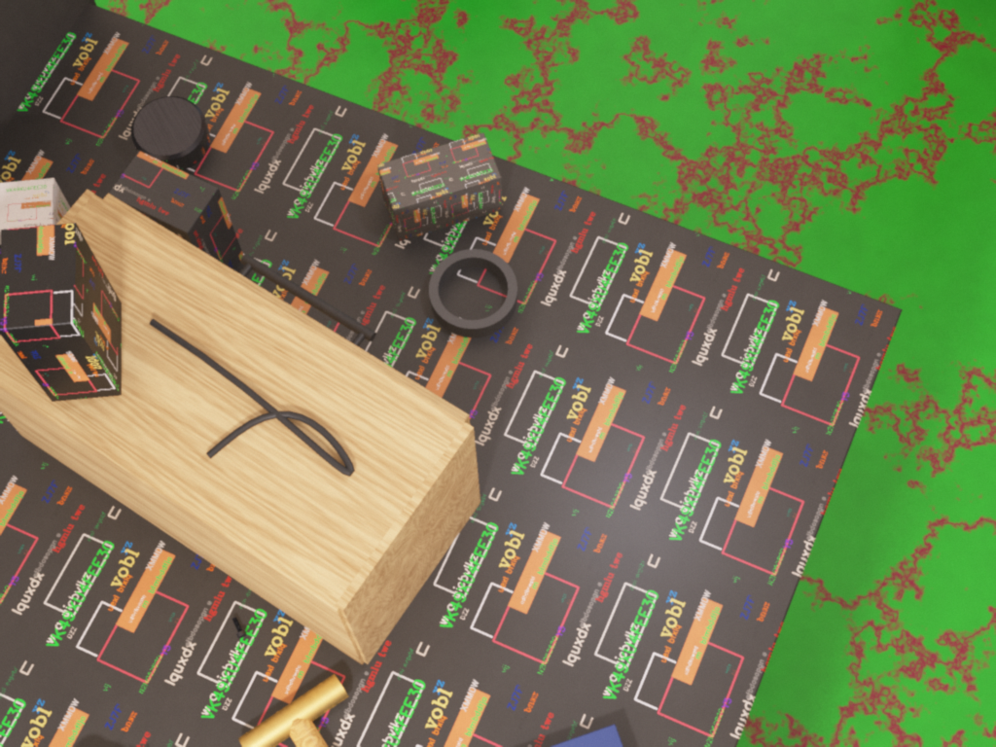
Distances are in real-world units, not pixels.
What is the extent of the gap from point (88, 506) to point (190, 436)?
0.266 metres

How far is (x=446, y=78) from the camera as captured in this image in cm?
263.1

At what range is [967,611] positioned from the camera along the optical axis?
2254 mm

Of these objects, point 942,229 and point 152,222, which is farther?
point 942,229

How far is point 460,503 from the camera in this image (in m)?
1.508

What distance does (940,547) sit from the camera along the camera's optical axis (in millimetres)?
2292

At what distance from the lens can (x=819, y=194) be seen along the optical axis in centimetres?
253.0

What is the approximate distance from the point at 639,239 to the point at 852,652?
2.777 ft

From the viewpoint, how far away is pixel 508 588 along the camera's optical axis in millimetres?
1554

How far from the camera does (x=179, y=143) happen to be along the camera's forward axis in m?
1.725

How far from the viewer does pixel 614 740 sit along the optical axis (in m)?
1.469

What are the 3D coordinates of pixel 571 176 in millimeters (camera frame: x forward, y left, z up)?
(2551, -122, 328)

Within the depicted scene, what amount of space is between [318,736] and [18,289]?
521mm

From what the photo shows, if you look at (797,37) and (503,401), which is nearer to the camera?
(503,401)

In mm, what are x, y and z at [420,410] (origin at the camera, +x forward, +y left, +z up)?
(1396, 71, -34)

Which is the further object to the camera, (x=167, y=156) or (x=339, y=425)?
(x=167, y=156)

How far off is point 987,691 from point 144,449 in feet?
4.501
